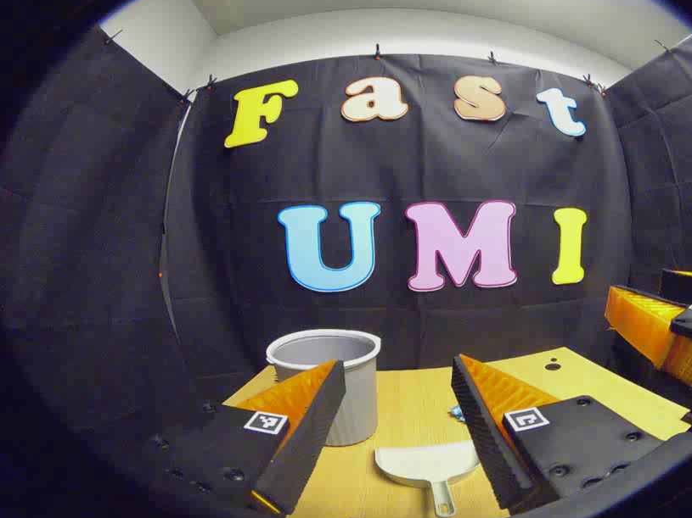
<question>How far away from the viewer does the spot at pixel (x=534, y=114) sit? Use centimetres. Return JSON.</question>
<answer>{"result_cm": 67.5}</answer>
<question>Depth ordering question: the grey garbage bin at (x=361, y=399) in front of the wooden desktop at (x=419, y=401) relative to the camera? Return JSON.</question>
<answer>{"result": true}</answer>
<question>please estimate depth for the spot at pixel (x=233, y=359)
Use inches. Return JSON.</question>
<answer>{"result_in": 34.5}</answer>
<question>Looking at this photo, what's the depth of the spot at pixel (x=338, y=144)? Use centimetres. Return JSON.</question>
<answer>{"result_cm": 80.0}</answer>
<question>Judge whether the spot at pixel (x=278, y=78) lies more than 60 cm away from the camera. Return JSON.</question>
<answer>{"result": true}</answer>
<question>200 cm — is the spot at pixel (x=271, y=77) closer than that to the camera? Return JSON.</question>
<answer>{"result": true}</answer>
